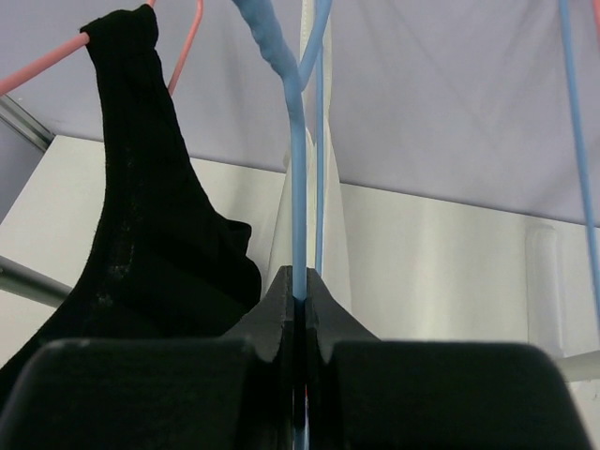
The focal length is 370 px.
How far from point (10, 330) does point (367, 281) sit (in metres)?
0.513

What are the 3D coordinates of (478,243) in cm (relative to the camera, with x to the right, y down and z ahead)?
(24.4, 2.0, 51.1)

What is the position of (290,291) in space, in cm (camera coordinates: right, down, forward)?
(-0.4, 2.0, 11.6)

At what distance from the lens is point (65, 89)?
531mm

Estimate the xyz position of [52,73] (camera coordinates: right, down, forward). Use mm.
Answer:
(-349, -215, 503)

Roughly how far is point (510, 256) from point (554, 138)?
7.01 inches

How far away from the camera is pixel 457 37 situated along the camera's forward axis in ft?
1.014

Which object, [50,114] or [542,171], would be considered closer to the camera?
[542,171]

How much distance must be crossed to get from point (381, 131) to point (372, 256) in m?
0.173

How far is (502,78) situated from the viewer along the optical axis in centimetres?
33.4

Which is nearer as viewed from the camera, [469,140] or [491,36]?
[491,36]

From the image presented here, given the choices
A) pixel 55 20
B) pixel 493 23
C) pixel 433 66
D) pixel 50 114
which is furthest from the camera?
pixel 50 114

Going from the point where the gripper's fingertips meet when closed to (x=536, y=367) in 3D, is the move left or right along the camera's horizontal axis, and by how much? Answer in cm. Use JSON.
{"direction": "right", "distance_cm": 2.3}

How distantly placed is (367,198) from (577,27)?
1.043 feet

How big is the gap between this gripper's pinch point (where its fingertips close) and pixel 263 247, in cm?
39.2

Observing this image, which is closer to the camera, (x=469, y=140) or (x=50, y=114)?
(x=469, y=140)

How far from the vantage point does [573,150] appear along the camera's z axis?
15.41 inches

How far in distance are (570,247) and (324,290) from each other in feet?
1.693

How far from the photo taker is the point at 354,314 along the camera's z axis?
48.8cm

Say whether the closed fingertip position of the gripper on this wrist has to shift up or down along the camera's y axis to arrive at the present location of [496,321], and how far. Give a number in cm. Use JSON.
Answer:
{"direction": "down", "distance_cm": 9.9}

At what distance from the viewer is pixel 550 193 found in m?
0.469

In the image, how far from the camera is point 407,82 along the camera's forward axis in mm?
366

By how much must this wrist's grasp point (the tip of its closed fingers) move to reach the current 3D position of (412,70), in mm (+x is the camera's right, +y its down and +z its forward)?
(107, -172, 202)

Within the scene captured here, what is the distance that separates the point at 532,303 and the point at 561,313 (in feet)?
0.107

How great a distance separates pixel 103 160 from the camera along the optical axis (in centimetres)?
63.2

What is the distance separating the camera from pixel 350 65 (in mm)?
364

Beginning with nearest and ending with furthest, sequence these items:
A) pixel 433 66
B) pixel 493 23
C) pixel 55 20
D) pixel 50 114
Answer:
pixel 493 23, pixel 433 66, pixel 55 20, pixel 50 114
